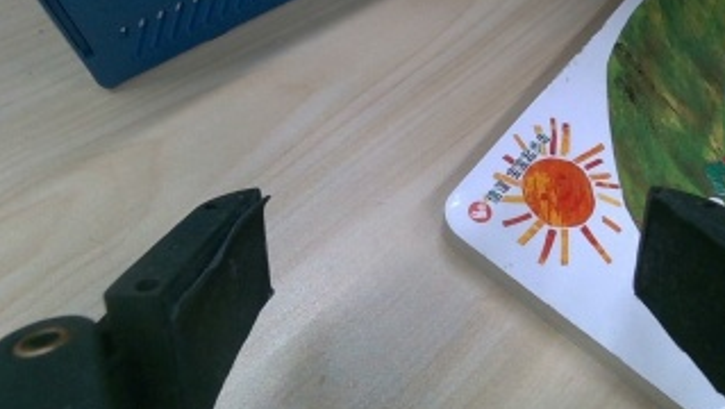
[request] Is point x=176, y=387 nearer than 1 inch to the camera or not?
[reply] no
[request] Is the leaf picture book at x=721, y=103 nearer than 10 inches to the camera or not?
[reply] yes
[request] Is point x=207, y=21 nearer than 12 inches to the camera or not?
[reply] yes
